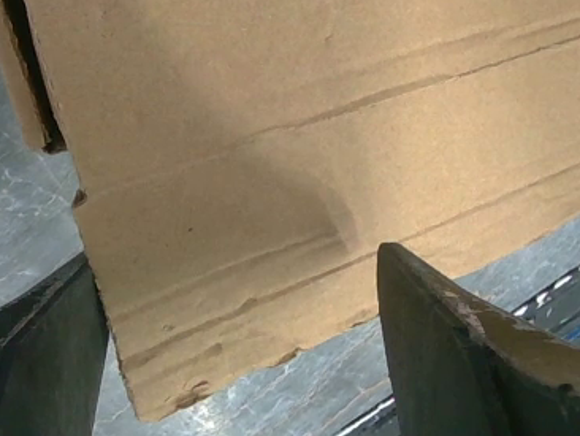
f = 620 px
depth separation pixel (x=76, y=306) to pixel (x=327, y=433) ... 26.8cm
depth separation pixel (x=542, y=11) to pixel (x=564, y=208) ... 3.8cm
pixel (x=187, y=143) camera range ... 12.4cm
